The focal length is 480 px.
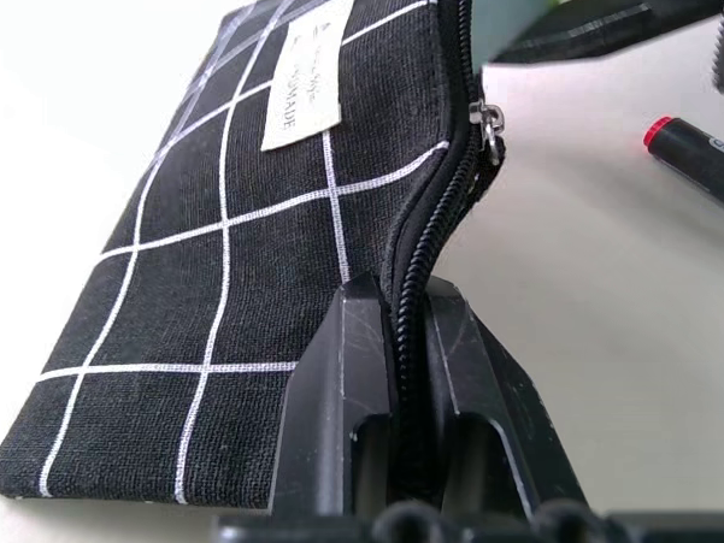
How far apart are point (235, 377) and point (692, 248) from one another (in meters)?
0.166

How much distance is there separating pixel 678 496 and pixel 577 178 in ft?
0.390

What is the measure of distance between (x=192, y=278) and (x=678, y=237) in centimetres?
17.0

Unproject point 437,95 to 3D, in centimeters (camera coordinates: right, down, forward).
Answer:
(1.7, -3.9, 10.5)

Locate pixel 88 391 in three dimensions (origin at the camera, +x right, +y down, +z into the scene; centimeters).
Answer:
(-6.9, 3.1, 11.8)

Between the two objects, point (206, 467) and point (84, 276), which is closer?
point (206, 467)

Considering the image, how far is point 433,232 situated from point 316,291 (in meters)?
0.034

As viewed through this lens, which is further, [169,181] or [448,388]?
[169,181]

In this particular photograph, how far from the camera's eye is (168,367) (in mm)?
114

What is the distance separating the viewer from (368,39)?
0.121 m

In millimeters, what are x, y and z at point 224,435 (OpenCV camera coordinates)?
(-28, 34, 97)

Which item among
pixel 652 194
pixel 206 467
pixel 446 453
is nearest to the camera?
pixel 446 453

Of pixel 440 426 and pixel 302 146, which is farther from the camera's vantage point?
pixel 302 146

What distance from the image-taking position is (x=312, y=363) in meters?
0.068

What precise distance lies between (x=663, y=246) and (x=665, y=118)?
6.5 centimetres

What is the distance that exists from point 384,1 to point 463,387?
10.7cm

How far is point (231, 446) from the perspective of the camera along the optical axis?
0.314ft

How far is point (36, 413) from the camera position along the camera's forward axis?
0.390 ft

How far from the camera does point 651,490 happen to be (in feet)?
0.392

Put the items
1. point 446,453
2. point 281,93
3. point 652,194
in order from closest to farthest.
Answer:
point 446,453, point 281,93, point 652,194

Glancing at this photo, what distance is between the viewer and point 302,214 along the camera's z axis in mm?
117

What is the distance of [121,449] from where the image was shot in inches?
4.15

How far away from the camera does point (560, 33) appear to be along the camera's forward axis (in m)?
0.152
